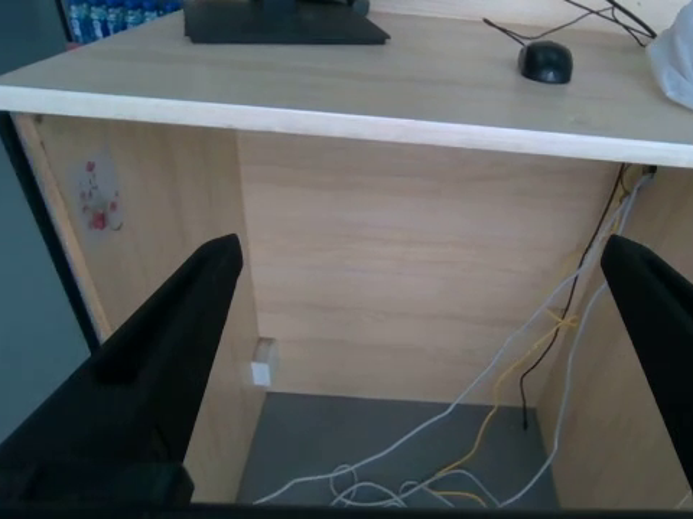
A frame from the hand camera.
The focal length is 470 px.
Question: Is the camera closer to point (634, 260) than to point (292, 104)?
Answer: yes

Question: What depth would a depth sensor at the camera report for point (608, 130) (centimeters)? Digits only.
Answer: 34.1

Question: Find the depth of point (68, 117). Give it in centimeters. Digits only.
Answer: 42.0

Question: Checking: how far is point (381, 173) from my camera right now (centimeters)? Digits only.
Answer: 84.2

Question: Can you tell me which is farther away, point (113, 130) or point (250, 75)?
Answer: point (113, 130)

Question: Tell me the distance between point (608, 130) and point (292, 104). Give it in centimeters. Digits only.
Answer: 24.6

